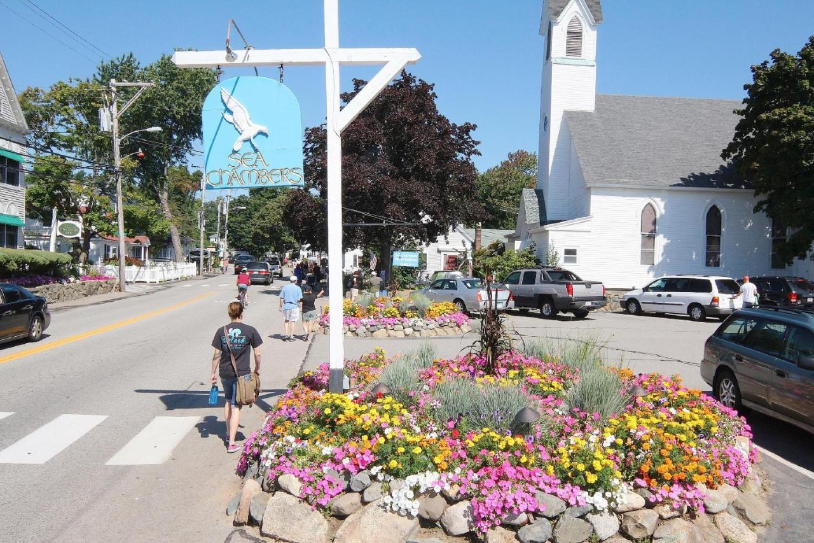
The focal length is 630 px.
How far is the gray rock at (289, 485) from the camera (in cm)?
533.6
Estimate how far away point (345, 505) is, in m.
5.184
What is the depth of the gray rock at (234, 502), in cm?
565.2
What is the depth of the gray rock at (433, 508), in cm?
502.0
